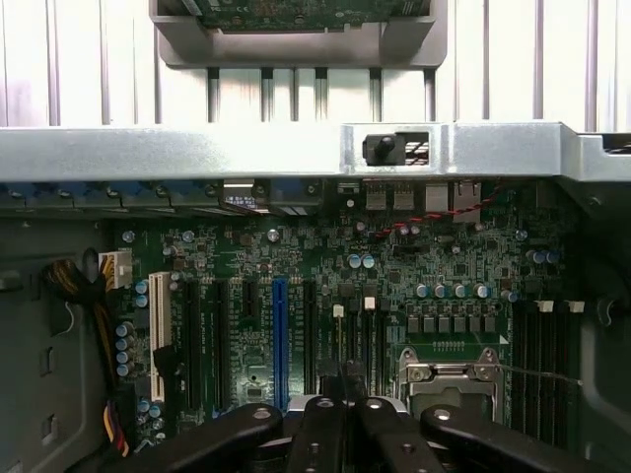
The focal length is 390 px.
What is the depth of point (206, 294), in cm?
27.0
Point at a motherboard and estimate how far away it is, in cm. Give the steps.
Position in the image: (259, 303)
Opposite edges: (118, 316), (555, 312)
Span in pixels = sqrt((555 - 118)**2 + (316 - 312)**2) = 437 px
Actual span ~ 30.3 cm
Depth = focal length * actual span / span in pixels = 390 * 30.3 / 437 = 27.0 cm
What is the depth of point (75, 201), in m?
0.160
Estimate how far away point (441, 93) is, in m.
0.283
